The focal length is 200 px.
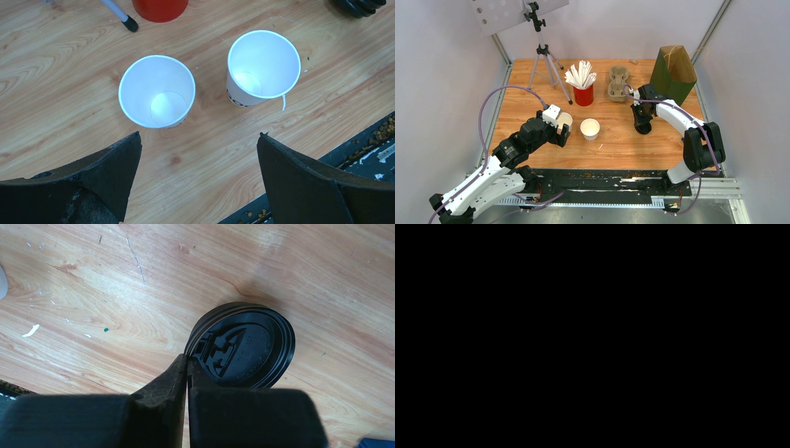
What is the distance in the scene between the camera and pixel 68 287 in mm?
193

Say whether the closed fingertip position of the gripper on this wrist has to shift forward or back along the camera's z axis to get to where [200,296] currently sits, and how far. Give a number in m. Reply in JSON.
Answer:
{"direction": "forward", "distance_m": 0.029}

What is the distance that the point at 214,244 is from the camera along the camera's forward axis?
0.156 meters

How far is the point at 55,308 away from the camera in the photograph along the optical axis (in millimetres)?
207

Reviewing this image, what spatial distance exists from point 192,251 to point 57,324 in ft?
0.555

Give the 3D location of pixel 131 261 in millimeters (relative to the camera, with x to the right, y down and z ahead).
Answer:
(-55, -63, 171)

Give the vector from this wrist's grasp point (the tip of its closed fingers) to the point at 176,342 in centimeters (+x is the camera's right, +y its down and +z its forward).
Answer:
(-1.4, -1.0, 5.7)

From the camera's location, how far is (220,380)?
17.2cm

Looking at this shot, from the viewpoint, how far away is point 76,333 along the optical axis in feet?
0.720

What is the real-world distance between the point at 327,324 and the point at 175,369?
0.472 feet

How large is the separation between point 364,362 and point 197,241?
0.190 m

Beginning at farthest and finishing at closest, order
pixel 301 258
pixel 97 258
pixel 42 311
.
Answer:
pixel 42 311 > pixel 97 258 > pixel 301 258

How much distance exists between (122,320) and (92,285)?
4.2 cm

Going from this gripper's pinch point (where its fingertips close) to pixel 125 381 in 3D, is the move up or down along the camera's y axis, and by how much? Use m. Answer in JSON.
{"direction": "down", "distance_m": 0.039}

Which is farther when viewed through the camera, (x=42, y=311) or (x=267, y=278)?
(x=42, y=311)

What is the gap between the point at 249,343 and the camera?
16.2 cm

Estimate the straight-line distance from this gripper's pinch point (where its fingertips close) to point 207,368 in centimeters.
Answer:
2.3

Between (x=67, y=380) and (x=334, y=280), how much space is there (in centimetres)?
31.3

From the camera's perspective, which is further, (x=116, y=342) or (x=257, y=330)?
(x=116, y=342)

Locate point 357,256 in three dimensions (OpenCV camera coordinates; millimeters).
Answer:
(119, -58, 146)

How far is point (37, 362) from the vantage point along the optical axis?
252 millimetres

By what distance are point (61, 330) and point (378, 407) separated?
35.3 centimetres

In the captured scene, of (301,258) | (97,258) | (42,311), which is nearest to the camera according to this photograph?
(301,258)

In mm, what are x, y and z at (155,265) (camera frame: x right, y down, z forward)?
(-34, -59, 170)

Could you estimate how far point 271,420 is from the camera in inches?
1.22

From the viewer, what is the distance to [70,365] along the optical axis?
0.246 m
